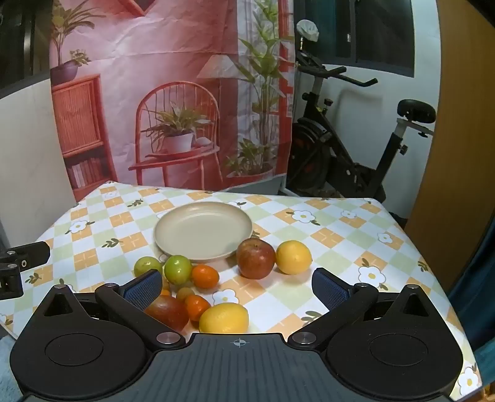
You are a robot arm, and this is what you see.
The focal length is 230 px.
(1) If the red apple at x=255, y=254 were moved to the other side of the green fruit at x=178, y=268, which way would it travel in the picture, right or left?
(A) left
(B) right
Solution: (A)
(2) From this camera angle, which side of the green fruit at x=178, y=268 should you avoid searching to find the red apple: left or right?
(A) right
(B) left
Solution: (B)
